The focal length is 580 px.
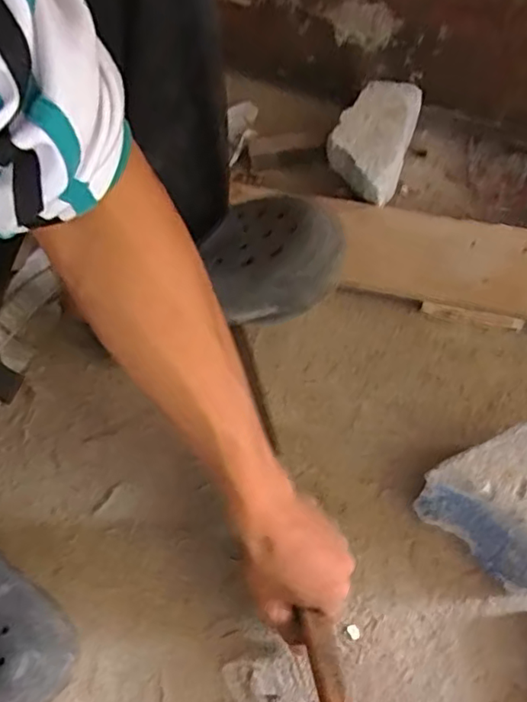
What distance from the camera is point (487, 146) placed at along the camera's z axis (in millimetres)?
757

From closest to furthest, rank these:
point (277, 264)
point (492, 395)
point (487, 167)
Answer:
point (277, 264) → point (492, 395) → point (487, 167)

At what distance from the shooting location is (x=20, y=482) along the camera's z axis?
56.5 centimetres

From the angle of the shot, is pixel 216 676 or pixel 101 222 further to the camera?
pixel 216 676

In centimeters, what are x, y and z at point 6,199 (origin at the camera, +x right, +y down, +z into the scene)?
(-10.9, -6.0, 27.6)

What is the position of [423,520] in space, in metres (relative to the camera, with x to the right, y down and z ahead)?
(0.145, 0.156, 0.494)

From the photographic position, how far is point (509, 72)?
0.717 metres

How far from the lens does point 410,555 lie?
0.484 meters

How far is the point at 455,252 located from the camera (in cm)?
63.2

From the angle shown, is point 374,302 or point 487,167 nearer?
point 374,302

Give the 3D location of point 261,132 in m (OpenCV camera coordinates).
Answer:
(0.001, -0.254, 0.787)

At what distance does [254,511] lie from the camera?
0.393 m

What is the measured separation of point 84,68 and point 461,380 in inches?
17.34

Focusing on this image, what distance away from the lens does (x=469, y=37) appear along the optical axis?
29.10 inches

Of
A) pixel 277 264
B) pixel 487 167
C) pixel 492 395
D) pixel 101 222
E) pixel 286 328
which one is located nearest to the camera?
pixel 101 222

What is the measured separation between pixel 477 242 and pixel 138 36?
14.98 inches

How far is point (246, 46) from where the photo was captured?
0.826 metres

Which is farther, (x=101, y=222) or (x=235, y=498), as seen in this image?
(x=235, y=498)

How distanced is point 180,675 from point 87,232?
0.351 meters

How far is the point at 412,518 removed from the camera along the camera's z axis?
1.641 ft

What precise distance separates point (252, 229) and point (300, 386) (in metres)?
0.154

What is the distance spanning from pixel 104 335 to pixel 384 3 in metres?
0.611

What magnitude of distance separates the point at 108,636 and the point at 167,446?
18.5 centimetres
